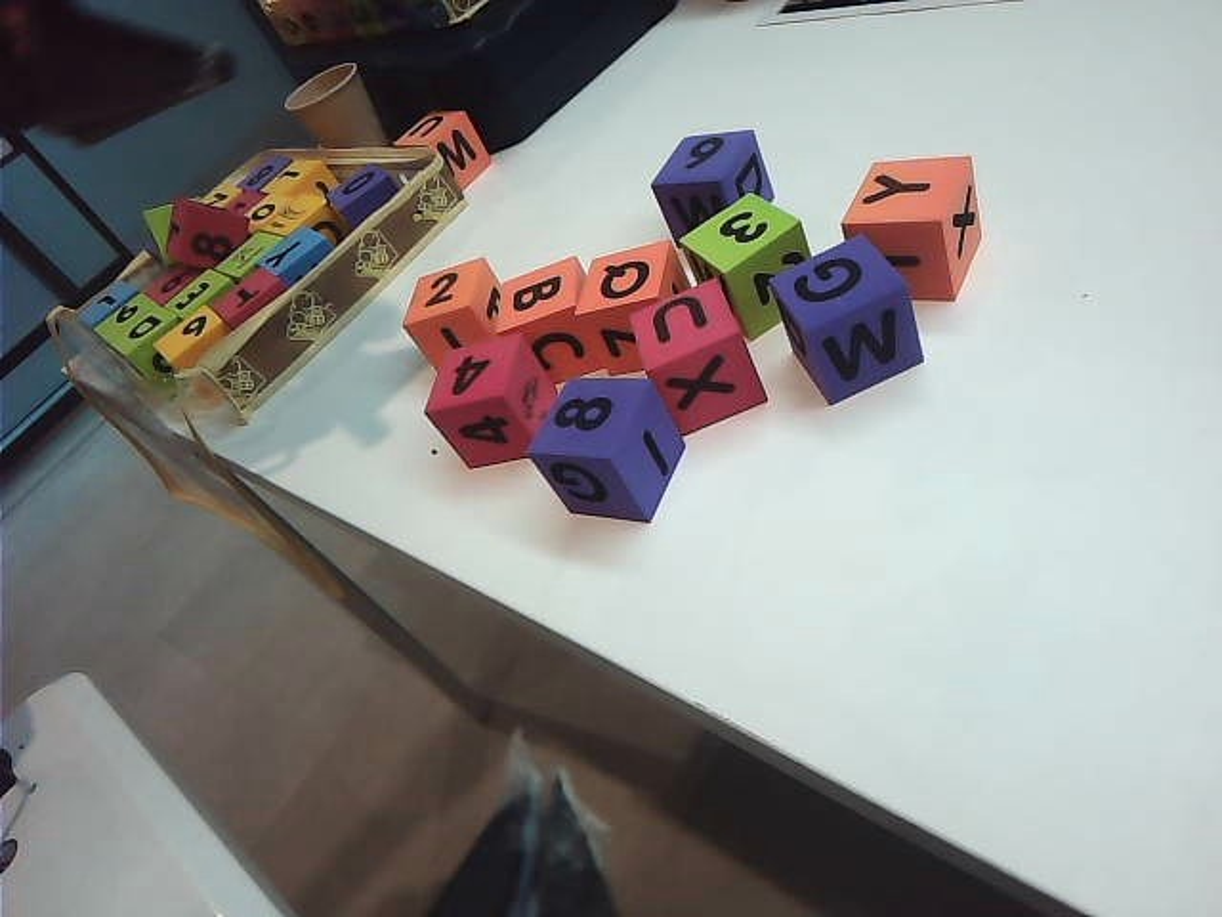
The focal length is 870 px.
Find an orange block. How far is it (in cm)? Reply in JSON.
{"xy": [913, 209], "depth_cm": 42.1}
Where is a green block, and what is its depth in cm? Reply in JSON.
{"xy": [753, 239], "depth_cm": 46.0}
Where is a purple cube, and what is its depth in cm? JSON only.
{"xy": [846, 304], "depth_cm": 39.7}
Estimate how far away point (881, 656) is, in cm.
33.4
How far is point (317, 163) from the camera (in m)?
0.820
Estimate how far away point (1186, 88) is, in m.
0.476
